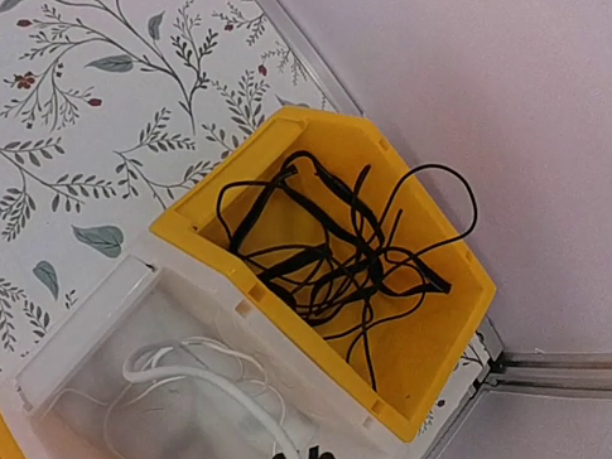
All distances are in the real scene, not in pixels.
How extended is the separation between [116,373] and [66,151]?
0.13m

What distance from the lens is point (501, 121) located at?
0.28 metres

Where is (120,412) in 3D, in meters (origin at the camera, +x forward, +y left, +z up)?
(0.213, 0.105, -0.103)

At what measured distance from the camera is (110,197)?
23.8 cm

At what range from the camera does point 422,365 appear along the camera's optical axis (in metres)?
0.24

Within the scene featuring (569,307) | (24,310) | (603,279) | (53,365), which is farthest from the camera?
(569,307)

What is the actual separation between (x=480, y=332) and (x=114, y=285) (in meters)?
0.33

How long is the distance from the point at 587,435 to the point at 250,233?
317 mm

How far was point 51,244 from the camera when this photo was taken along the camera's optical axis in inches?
8.51

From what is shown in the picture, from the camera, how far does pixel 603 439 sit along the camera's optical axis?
10.25 inches

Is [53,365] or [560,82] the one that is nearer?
[53,365]

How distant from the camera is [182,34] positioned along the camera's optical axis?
0.28m

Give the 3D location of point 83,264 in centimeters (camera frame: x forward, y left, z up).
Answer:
(22.3, 12.7, -1.9)

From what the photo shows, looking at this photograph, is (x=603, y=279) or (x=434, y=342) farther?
(x=603, y=279)

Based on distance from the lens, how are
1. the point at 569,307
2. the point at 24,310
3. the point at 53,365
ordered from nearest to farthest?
the point at 53,365
the point at 24,310
the point at 569,307

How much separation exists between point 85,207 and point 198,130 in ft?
0.29

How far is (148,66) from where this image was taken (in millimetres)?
264

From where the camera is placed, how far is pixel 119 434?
0.21 metres

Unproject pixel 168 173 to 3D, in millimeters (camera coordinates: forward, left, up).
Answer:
(258, 86, 35)

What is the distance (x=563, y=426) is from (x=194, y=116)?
388mm

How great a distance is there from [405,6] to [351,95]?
0.337 ft

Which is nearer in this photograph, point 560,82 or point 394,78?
point 560,82

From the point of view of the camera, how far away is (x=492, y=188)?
0.31 meters
